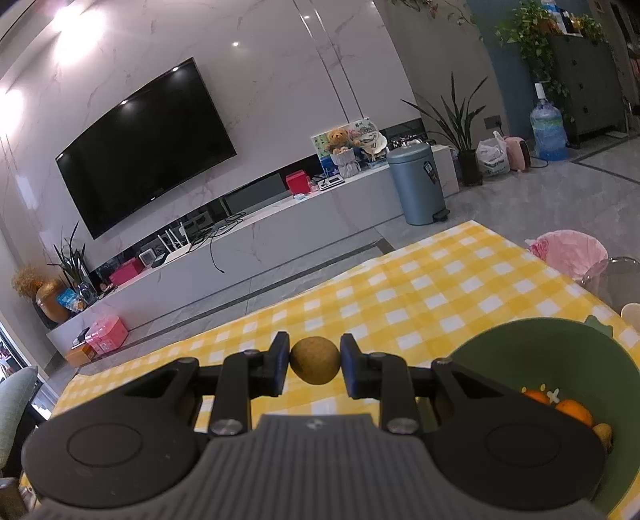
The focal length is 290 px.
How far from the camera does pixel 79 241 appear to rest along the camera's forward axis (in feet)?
5.81

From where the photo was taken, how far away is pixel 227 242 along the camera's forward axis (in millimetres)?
1647

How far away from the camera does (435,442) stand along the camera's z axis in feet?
0.17

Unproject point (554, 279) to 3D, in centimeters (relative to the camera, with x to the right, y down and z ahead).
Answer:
(32.9, 1.3, 31.7)

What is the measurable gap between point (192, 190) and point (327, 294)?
1.55 meters

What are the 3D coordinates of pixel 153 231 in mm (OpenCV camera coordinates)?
(-1105, -263, 1833)

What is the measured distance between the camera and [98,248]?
5.987ft

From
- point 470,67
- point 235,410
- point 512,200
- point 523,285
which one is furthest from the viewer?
point 470,67

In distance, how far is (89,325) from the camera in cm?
181.5

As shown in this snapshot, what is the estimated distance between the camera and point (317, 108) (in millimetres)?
1622

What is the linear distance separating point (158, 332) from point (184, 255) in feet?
1.70

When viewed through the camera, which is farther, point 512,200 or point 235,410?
point 512,200

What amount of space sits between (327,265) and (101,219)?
1553 mm

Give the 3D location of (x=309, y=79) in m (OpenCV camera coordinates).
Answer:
(-0.036, -1.132, 1.537)

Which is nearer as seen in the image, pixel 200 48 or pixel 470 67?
pixel 200 48

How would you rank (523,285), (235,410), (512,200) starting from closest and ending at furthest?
(235,410) → (523,285) → (512,200)

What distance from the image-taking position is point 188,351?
53.6cm

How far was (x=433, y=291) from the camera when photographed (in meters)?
0.42

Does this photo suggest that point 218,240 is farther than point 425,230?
Yes

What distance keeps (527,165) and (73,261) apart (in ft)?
10.89

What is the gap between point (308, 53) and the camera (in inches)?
57.52

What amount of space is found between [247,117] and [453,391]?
184.5 centimetres

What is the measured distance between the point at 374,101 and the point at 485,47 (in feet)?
3.43
